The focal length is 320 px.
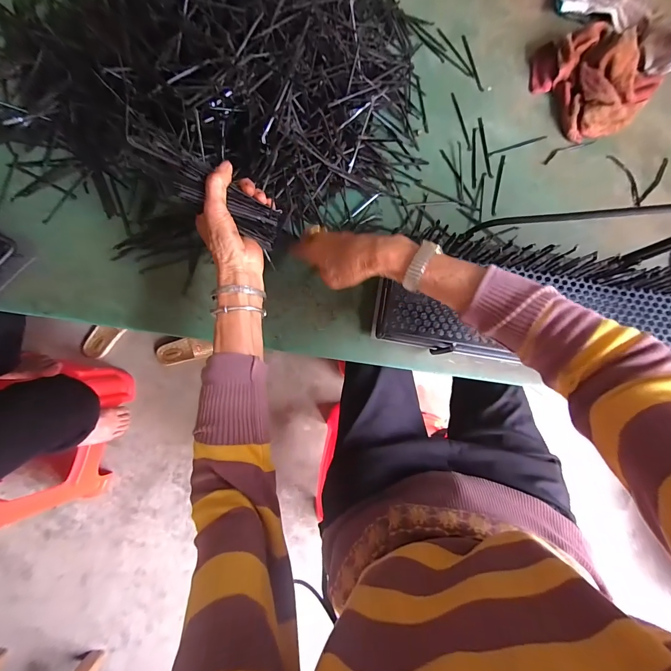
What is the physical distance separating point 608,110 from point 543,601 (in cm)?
69.2

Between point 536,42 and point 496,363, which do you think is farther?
point 536,42

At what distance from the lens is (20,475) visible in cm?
95.9

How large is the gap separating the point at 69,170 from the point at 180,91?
218 millimetres

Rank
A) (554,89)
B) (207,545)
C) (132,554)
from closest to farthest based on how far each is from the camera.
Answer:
(207,545) → (554,89) → (132,554)

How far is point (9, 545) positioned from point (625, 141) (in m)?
1.801

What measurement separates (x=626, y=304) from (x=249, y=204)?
1.641ft

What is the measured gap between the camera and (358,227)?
0.498 metres

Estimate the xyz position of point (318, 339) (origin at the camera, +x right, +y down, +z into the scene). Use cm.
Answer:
(-2.5, 0.5, 48.1)

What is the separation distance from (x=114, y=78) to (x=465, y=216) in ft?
1.771

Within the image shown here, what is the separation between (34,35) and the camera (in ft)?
1.510

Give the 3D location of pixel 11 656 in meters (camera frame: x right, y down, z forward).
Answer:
(-0.957, 0.949, 0.942)

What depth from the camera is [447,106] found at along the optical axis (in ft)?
1.763

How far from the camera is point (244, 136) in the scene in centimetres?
45.7

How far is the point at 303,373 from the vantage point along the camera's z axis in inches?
41.19

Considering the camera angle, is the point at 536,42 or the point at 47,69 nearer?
the point at 47,69

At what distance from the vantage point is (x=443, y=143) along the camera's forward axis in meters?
0.528

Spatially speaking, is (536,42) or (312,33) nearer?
(312,33)

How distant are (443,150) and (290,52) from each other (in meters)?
0.268

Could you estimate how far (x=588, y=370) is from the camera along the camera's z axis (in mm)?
266

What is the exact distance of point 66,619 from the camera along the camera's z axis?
95.5 centimetres

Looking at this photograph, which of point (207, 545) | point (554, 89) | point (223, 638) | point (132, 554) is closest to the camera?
point (223, 638)

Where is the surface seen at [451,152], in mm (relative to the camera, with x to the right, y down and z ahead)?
(192, -302, 525)
